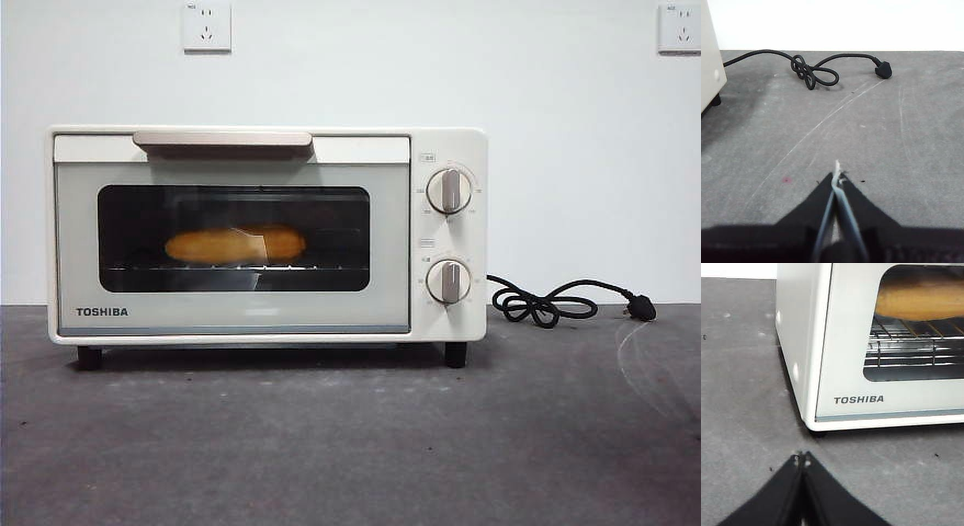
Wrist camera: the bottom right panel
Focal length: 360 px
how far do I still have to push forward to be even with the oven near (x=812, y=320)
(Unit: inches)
5.3

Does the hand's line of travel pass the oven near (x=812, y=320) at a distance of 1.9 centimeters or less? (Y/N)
N

